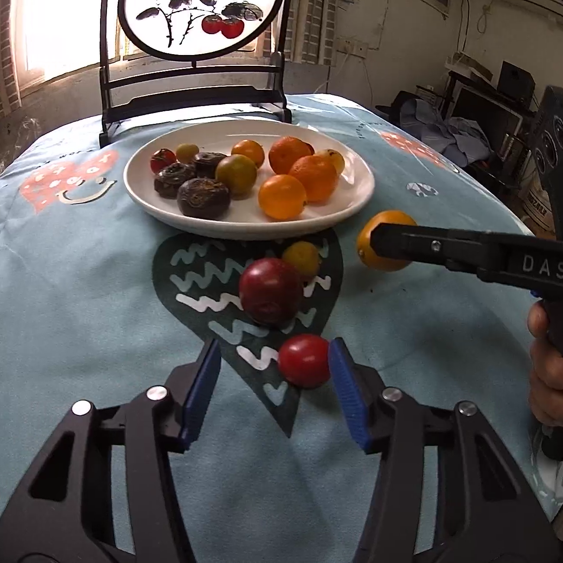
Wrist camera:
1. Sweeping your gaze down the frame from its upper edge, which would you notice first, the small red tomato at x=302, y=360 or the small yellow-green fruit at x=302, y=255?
the small yellow-green fruit
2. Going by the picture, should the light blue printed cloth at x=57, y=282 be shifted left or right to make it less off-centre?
right
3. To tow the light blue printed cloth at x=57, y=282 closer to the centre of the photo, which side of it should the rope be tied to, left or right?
right
